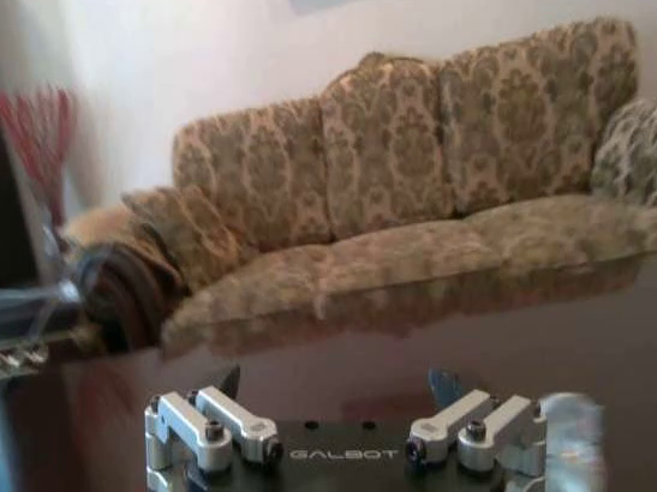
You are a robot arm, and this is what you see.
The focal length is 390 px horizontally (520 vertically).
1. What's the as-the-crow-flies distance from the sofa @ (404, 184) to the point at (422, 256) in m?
Around 0.54 m.
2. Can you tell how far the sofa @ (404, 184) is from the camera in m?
Looks like 1.67 m.
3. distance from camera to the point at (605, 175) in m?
About 1.46 m from the camera.
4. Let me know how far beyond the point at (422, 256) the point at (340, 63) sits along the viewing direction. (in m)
The point at (340, 63) sits 0.79 m further back.
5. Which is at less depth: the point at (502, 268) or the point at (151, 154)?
The point at (502, 268) is nearer the lens.
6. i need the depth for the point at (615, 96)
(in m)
Roughly 1.55 m.
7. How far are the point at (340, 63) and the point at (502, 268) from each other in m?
Approximately 1.22 m.
